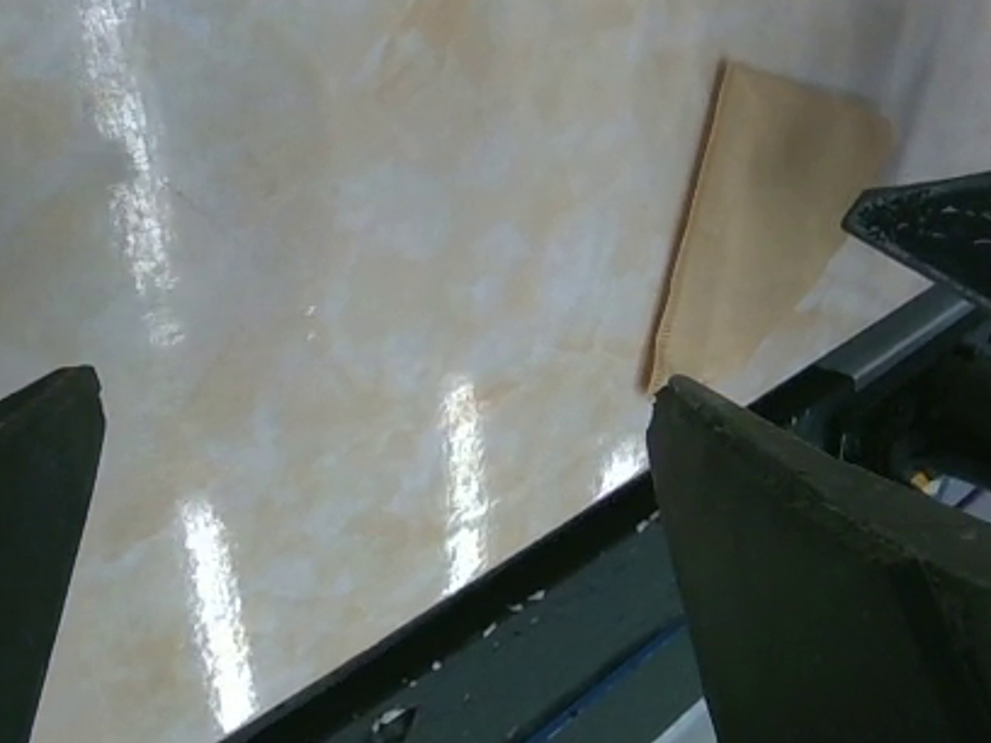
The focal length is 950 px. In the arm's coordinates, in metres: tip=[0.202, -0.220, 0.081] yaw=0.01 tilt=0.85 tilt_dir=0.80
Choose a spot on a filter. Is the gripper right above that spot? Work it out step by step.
Filter: at (763, 217)
Spot straight below the gripper: (167, 293)
Error right in the picture: about 0.231 m
Error up in the picture: about -0.019 m (measured in the arm's xy plane; from this camera angle, the point appears above the landing spot)
Picture right, in the arm's axes = (cos(yaw), sin(yaw)) = (cos(0.01), sin(0.01)) = (1.000, 0.010)
Picture up, in the arm's axes = (-sin(yaw), cos(yaw)) = (-0.010, 1.000)
Move = error right * picture right + error up * picture up = 0.231 * (1.000, 0.010) + (-0.019) * (-0.010, 1.000) = (0.231, -0.017) m
Goal = tip + move = (0.202, -0.220) + (0.231, -0.017) = (0.433, -0.237) m
Length of the move = sqrt(0.231^2 + (-0.017)^2) = 0.232 m
Lined up (within 0.02 m)? 0.232 >= 0.02, so no
